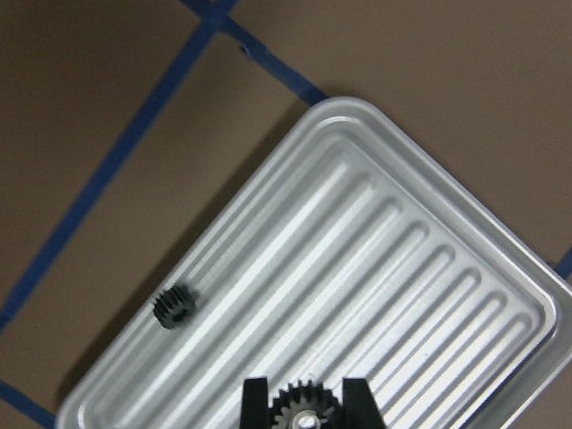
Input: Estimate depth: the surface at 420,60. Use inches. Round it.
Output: 11 in
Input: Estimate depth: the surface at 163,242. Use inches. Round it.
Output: 11 in
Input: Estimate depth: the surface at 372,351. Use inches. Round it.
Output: 12 in
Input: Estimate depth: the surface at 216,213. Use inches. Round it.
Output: 11 in
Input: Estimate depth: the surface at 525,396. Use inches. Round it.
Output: 12 in
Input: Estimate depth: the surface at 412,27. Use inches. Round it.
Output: 11 in
